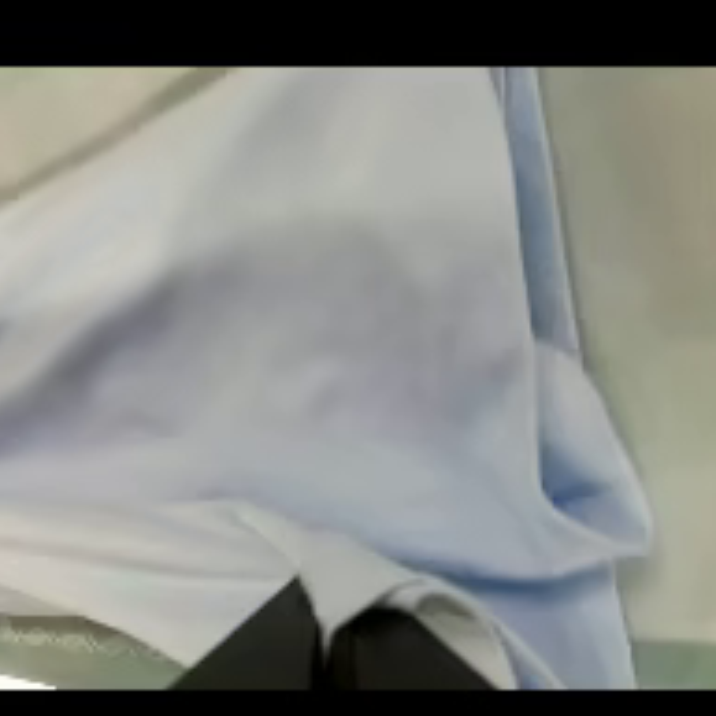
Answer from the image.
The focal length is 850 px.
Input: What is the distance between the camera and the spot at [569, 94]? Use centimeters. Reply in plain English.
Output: Looking through the camera, the spot at [569, 94] is about 20.3 cm away.
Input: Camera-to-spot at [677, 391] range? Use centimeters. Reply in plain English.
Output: From where the picture was taken, the spot at [677, 391] is about 20.2 cm away.
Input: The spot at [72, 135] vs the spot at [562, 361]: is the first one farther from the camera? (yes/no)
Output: yes
